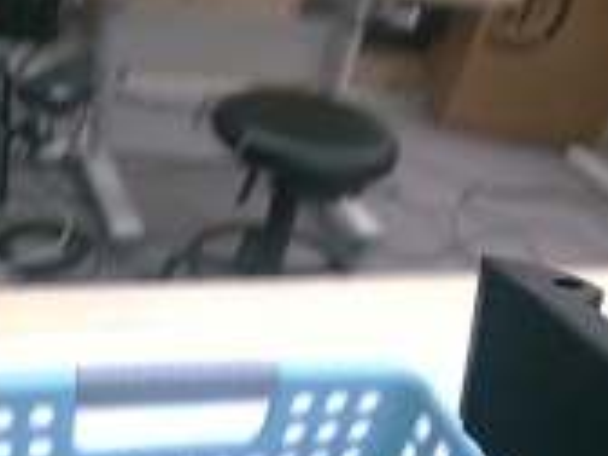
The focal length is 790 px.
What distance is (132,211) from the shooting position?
169.7cm

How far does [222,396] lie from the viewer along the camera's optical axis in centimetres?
32.1

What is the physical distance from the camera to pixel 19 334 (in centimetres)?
41.5

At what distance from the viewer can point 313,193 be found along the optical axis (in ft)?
4.22

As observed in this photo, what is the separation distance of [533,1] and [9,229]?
1.76 m

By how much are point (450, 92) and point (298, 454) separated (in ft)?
8.23

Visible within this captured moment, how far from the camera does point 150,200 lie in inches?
74.16

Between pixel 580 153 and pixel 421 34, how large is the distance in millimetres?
662

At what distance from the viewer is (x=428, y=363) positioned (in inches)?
19.23

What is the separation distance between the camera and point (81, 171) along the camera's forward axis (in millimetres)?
1862

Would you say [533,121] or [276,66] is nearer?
[276,66]

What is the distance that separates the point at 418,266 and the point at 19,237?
3.017ft

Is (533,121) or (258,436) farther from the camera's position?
(533,121)

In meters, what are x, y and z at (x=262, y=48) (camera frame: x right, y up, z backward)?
(-0.110, 0.429, -1.959)

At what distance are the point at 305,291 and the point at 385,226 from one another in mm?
1536

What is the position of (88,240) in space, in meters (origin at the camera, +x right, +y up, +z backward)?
(-0.465, -0.026, -1.653)

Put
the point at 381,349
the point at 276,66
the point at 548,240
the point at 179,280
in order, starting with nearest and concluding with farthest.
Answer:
the point at 381,349, the point at 179,280, the point at 276,66, the point at 548,240

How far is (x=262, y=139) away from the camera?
125.6 cm

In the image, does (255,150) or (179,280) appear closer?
(255,150)

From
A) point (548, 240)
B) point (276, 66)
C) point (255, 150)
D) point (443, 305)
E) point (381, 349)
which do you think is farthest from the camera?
point (548, 240)

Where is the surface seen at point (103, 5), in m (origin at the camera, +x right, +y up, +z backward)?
(-0.443, 0.488, -1.722)

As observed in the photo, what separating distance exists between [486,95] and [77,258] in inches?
63.76

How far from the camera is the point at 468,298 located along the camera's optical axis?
57.2cm
